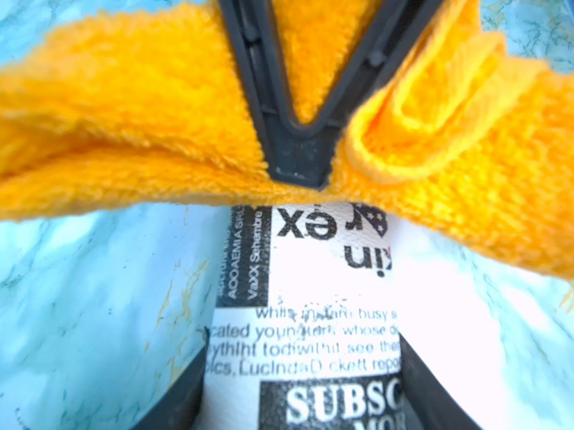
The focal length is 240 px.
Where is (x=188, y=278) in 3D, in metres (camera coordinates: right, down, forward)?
(-0.049, 0.030, 0.126)

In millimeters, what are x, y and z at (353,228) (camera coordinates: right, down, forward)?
(22, 4, 77)

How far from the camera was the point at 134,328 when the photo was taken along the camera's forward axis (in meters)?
0.120

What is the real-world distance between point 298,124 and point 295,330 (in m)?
0.051

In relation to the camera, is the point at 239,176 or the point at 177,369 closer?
the point at 239,176

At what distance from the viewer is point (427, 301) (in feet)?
0.367

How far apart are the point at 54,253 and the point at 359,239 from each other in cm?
16.0

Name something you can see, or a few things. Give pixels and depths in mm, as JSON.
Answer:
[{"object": "orange cloth", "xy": [134, 130], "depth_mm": 56}, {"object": "eyeglass case", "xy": [320, 298], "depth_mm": 69}]

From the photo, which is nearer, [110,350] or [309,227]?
[309,227]

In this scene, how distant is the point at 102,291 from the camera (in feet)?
0.421

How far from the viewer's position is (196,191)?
2.60 inches

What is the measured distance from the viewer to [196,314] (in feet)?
0.393

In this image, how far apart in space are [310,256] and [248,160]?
0.032m

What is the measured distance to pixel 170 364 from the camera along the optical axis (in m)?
0.113

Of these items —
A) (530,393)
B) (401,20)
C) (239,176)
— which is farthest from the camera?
(530,393)

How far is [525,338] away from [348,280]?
98mm

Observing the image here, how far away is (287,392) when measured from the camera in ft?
0.204

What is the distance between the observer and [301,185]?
0.224 feet
